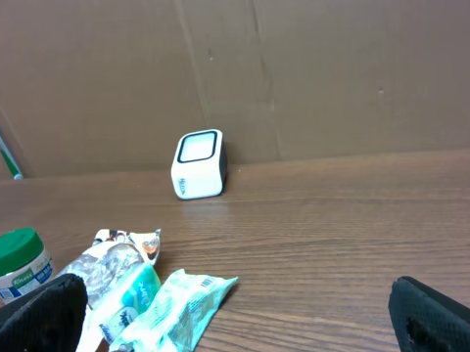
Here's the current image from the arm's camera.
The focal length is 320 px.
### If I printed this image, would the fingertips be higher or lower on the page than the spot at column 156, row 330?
higher

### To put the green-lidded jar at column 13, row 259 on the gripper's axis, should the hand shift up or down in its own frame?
down

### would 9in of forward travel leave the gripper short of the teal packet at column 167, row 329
no

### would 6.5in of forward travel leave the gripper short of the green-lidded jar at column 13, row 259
yes

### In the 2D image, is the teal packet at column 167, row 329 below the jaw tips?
yes

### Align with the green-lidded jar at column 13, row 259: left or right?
left

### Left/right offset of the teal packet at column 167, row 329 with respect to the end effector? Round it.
left by 6cm

